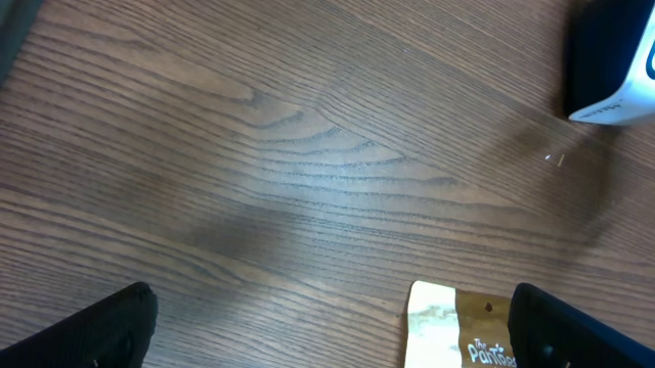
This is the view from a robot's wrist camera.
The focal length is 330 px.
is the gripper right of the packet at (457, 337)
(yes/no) no
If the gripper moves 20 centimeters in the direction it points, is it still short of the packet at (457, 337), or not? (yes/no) no
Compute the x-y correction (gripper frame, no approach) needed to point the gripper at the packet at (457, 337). right: 10.7 centimeters; down: 16.1 centimeters
